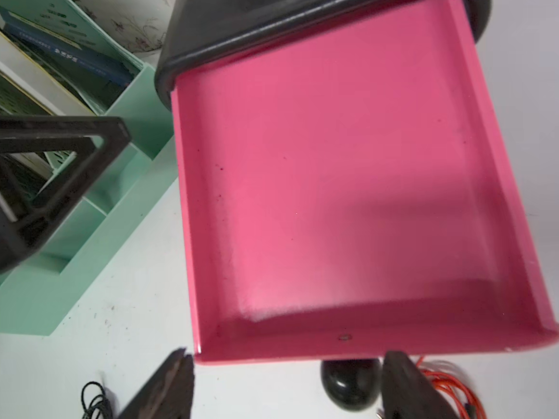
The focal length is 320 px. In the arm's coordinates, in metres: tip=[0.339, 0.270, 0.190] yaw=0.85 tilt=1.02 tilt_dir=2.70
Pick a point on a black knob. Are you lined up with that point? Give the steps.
Black knob: at (347, 389)
Going straight down, the gripper lands at: (343, 370)
Offset right in the picture ≈ 0.001 m
Offset up in the picture ≈ -0.007 m
Picture right, in the arm's axes = (cos(yaw), sin(yaw)) = (cos(0.85), sin(0.85)) = (0.660, 0.751)
Picture up, in the arm's axes = (-sin(yaw), cos(yaw)) = (-0.751, 0.660)
Move = offset right × picture right + offset up × picture up = 0.001 × (0.660, 0.751) + (-0.007) × (-0.751, 0.660) = (0.006, -0.004) m
Target = tip + move = (0.339, 0.270) + (0.006, -0.004) = (0.345, 0.266) m
Length of the move = √(0.006² + (-0.004)²) = 0.007 m
Lined up (within 0.02 m)? 0.007 < 0.02, so yes
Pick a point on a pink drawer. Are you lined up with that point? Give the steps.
Pink drawer: at (340, 177)
Going straight down, the gripper lands at: (343, 370)
Offset right in the picture ≈ 0.008 m
Offset up in the picture ≈ 0.094 m
Picture right, in the arm's axes = (cos(yaw), sin(yaw)) = (cos(0.85), sin(0.85)) = (0.660, 0.751)
Picture up, in the arm's axes = (-sin(yaw), cos(yaw)) = (-0.751, 0.660)
Move = offset right × picture right + offset up × picture up = 0.008 × (0.660, 0.751) + 0.094 × (-0.751, 0.660) = (-0.065, 0.068) m
Target = tip + move = (0.339, 0.270) + (-0.065, 0.068) = (0.274, 0.338) m
Length of the move = √((-0.065)² + 0.068²) = 0.094 m
Lined up (within 0.02 m)? 0.094 ≥ 0.02, so no
